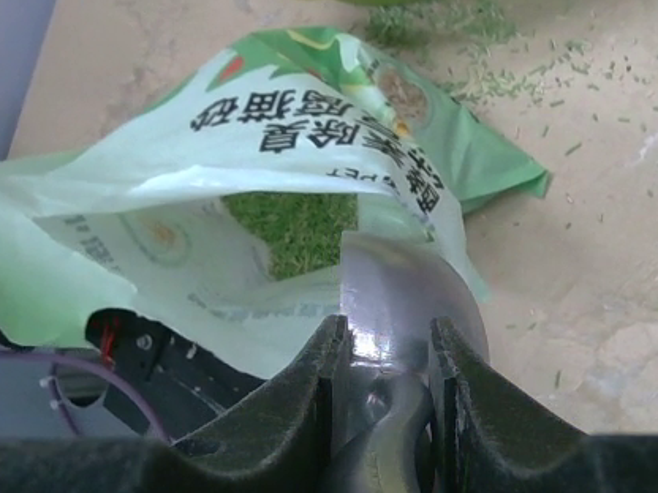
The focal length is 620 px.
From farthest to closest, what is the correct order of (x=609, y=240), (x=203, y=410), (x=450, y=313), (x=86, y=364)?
(x=86, y=364), (x=203, y=410), (x=609, y=240), (x=450, y=313)

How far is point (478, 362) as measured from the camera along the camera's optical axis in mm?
110

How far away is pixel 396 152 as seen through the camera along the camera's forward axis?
0.974 ft

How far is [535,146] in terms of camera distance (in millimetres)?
406

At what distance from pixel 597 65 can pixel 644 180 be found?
0.08m

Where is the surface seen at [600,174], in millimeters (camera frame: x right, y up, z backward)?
(172, 46, -380)

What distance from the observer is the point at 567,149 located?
0.39 m

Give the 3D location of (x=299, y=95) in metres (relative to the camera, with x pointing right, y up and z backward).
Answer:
(-0.015, 0.078, -0.328)

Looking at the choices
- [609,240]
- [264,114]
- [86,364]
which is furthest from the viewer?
[86,364]

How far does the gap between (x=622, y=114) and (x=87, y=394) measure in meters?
0.54

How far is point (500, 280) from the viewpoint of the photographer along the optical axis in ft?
1.35

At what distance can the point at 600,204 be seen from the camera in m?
0.38

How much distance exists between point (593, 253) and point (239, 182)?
0.780 ft

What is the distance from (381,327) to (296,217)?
0.33 metres

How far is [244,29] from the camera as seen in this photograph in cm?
57.0

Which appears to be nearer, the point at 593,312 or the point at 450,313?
the point at 450,313

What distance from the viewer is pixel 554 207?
15.53 inches

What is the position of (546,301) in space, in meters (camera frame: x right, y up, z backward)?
(0.141, -0.035, -0.391)

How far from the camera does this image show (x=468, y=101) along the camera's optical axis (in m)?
0.44

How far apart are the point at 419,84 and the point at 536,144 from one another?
0.09m

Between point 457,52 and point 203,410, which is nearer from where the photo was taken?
point 457,52

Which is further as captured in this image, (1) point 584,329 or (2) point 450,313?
(1) point 584,329

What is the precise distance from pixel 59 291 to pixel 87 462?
27.5cm
